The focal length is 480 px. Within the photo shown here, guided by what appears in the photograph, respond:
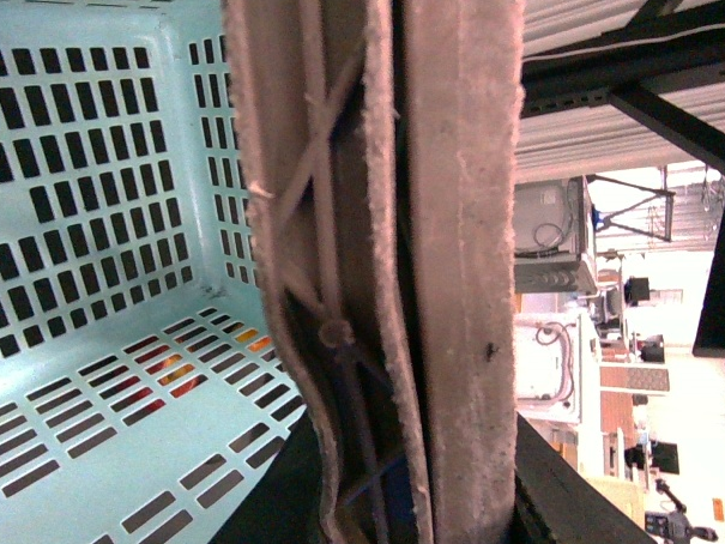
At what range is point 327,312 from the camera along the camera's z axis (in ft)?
0.25

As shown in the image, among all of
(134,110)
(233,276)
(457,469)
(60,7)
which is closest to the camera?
(457,469)

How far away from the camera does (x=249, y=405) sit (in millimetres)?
285

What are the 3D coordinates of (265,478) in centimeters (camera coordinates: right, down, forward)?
(-1.5, 3.1, 7.2)

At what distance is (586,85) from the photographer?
2.303 ft

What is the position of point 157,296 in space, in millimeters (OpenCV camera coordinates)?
(-153, 18, 355)

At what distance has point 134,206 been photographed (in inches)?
12.84

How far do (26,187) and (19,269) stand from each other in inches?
1.95

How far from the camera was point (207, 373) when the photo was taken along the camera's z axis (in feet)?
1.02

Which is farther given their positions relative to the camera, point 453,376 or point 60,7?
point 60,7

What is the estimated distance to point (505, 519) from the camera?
7.0cm

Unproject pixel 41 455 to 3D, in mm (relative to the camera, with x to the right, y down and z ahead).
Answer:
(-177, 101, 259)

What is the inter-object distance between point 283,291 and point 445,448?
0.03 metres

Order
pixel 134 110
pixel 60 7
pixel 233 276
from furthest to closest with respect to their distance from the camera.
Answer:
pixel 233 276 > pixel 134 110 > pixel 60 7

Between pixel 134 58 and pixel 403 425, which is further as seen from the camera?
pixel 134 58

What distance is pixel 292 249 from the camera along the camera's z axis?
76 mm

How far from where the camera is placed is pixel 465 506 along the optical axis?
70mm

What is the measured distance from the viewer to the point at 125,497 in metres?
0.24

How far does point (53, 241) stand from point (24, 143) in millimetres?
60

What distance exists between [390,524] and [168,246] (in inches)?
12.63

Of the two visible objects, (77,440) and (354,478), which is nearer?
(354,478)

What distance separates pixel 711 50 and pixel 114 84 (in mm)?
727

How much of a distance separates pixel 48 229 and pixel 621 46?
2.475 feet
